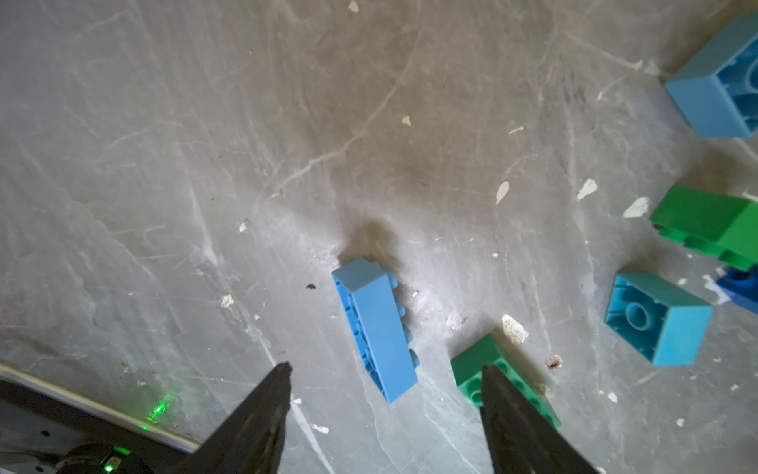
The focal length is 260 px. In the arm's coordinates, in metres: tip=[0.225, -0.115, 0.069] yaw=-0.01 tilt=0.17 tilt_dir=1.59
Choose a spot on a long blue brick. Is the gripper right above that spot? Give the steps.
Long blue brick: pixel (376, 328)
Where the gripper would land: (381, 321)
Offset right in the image: about -0.002 m
Offset up in the image: about -0.003 m
Image right, in the arm's axes = (cos(yaw), sin(yaw)) = (cos(-0.01), sin(-0.01)) = (1.000, -0.010)
Image up, in the arm's axes = (-sin(yaw), cos(yaw)) = (0.010, 1.000)
Move = offset right * image right + offset up * image up = -0.002 * (1.000, -0.010) + (-0.003) * (0.010, 1.000) = (-0.002, -0.003) m
Goal = tip + move = (0.225, -0.115) + (-0.002, -0.003) = (0.223, -0.118) m
Length of the move = sqrt((-0.002)^2 + (-0.003)^2) = 0.004 m
Lined up (within 0.02 m)? 0.004 < 0.02, so yes
